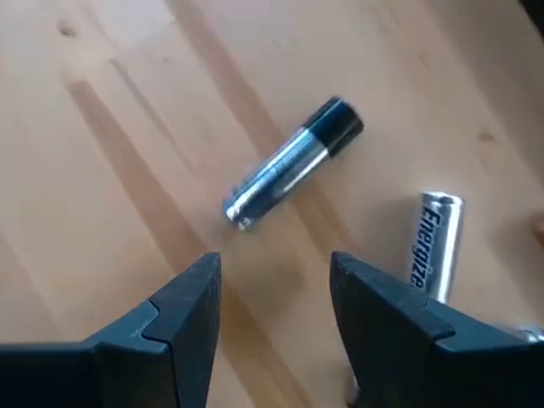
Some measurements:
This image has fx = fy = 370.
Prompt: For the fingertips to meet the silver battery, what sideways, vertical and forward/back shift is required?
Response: Should be 3 millimeters right, 29 millimeters up and 8 millimeters forward.

